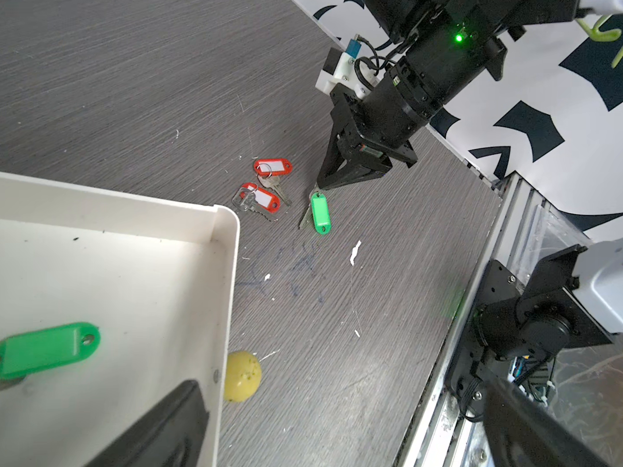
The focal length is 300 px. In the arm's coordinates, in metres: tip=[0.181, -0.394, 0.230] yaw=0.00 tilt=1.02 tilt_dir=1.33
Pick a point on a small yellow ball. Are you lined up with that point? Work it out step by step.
Small yellow ball: at (242, 375)
Spot straight below the gripper: (253, 403)
Offset right in the image ≈ -0.022 m
Offset up in the image ≈ 0.013 m
Image right, in the arm's axes = (cos(yaw), sin(yaw)) = (cos(0.00), sin(0.00)) = (1.000, 0.000)
Image up, in the arm's axes = (-sin(yaw), cos(yaw)) = (0.000, 1.000)
Move = offset right · image right + offset up · image up = -0.022 · (1.000, 0.000) + 0.013 · (0.000, 1.000) = (-0.022, 0.013) m
New position = tip + move = (0.181, -0.394) + (-0.022, 0.013) = (0.159, -0.381) m
Distance to move = √((-0.022)² + 0.013²) = 0.026 m
Lined up (within 0.02 m)? 0.026 ≥ 0.02, so no
